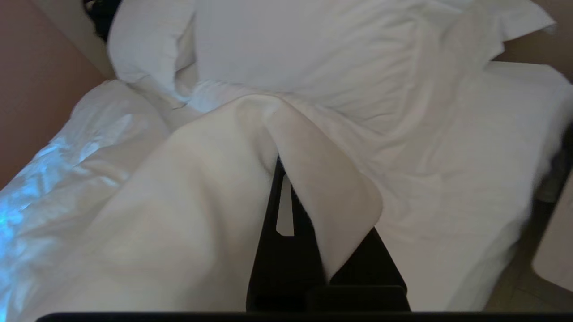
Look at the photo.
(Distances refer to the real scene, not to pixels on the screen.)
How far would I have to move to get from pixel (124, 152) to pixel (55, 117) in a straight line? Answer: About 60.4 inches.
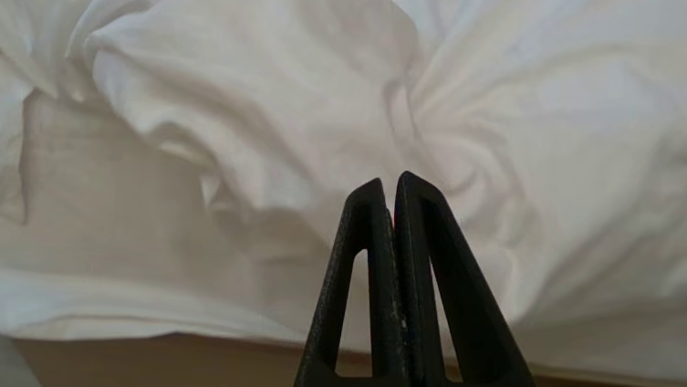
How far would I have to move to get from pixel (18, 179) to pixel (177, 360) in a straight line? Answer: About 12.8 inches.
